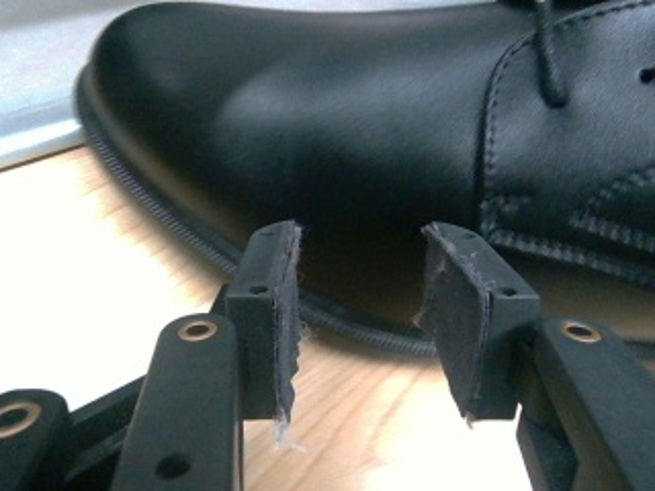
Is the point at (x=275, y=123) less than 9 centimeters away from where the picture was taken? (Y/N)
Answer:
N
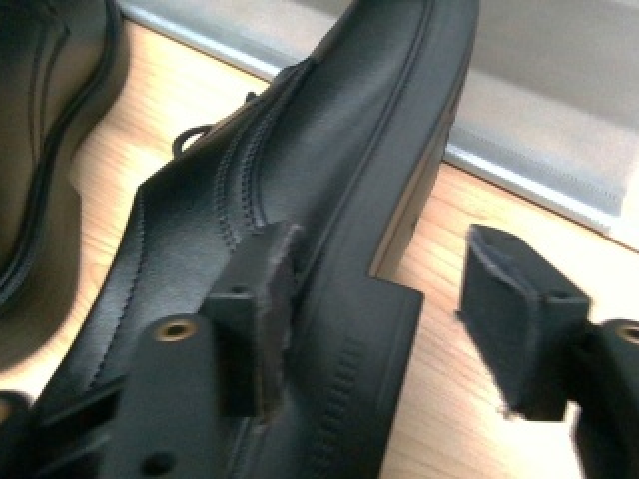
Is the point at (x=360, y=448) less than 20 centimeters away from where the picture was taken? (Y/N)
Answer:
Y
